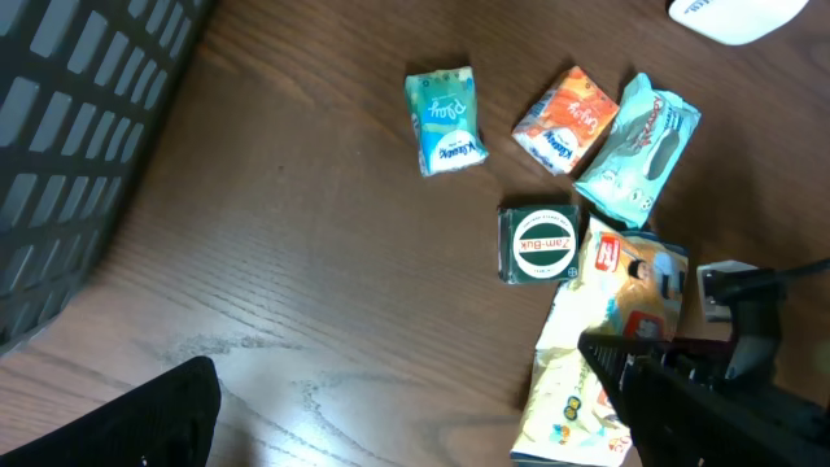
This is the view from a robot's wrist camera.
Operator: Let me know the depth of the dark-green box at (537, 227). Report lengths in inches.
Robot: In camera coordinates, the dark-green box at (537, 227) has a depth of 13.4 inches.
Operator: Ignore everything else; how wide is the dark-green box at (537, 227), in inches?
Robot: The dark-green box at (537, 227) measures 2.5 inches across.
